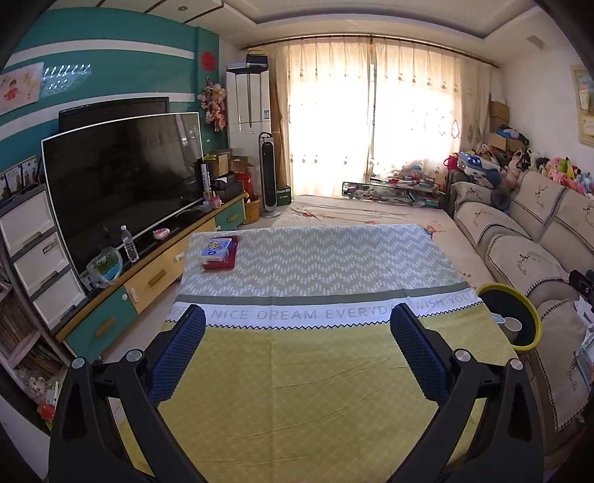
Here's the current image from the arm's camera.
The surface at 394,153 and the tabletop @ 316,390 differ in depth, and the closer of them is the tabletop @ 316,390.
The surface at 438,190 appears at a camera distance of 8 feet.
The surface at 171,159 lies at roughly 5 feet from the camera.
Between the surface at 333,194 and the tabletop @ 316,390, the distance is 9 feet.
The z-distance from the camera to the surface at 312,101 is 8 feet.
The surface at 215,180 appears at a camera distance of 7 feet.
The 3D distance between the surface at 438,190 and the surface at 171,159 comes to 9 feet.
